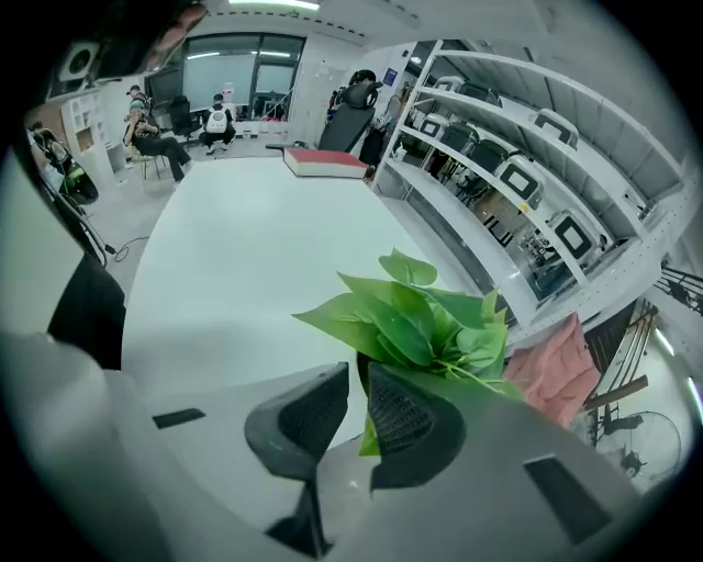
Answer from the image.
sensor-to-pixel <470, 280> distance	157.1 centimetres
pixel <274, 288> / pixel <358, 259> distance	16.6 centimetres
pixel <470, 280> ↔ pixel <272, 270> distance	191.6 centimetres
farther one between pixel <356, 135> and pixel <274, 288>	pixel <356, 135>
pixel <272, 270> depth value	25.4 centimetres
